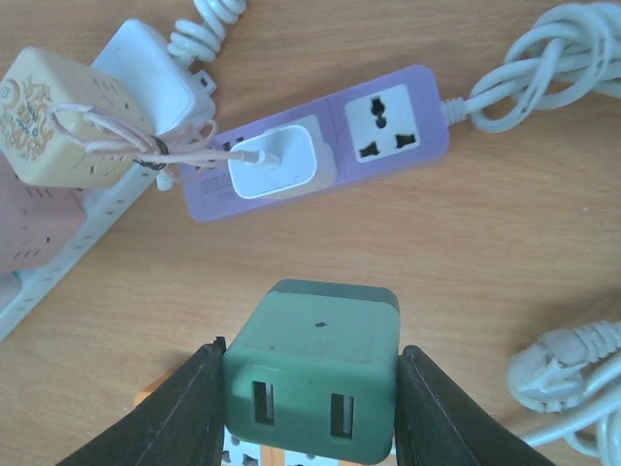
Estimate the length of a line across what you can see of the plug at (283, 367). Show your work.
True size: about 3.7 cm
Edge pixels: (224, 362), (395, 377)
Size in pixels = sqrt((395 - 224)^2 + (377 - 362)^2) = 172 px
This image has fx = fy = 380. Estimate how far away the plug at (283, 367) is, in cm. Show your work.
Depth = focal length * true size / size in pixels = 380 * 3.7 / 172 = 8.2 cm
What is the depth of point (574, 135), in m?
0.198
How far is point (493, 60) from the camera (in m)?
0.208
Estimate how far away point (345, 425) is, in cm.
8.3
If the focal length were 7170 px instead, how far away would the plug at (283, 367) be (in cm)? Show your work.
Depth = focal length * true size / size in pixels = 7170 * 3.7 / 172 = 154.2 cm
